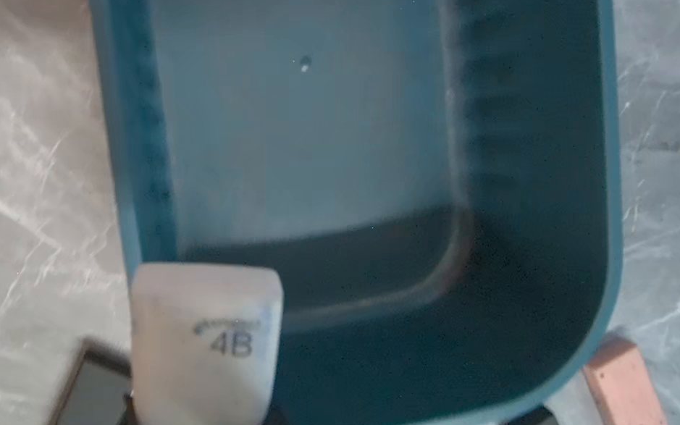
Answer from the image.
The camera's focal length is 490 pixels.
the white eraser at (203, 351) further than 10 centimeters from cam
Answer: no
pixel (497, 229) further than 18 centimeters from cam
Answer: yes
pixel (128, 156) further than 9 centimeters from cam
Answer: yes
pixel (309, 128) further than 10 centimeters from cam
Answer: yes
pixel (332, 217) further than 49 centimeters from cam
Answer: no
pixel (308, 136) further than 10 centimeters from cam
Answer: yes
